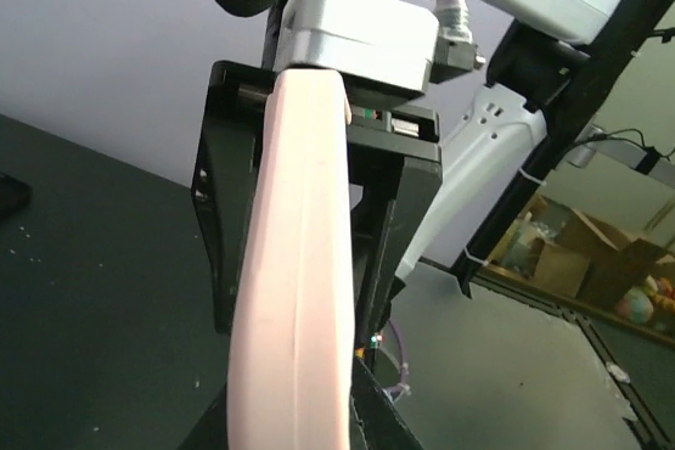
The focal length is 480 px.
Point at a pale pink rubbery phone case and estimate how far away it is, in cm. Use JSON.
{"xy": [292, 327], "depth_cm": 5.8}
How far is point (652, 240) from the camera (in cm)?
309.4
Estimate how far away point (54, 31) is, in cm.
69.6
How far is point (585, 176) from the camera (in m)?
2.96
